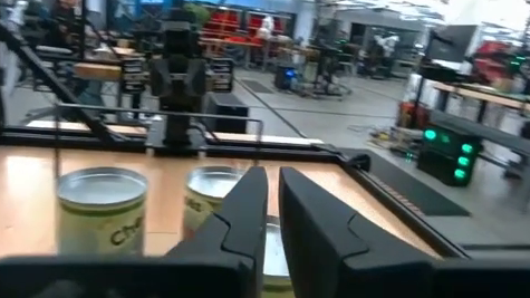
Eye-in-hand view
[request] What 3D move, in the hand's own frame, puts the fingertips on the can near x=99, y=192 in cm? A rough figure will do. Count right and down and forward as positive.
[reply] (-12, +9, +15)
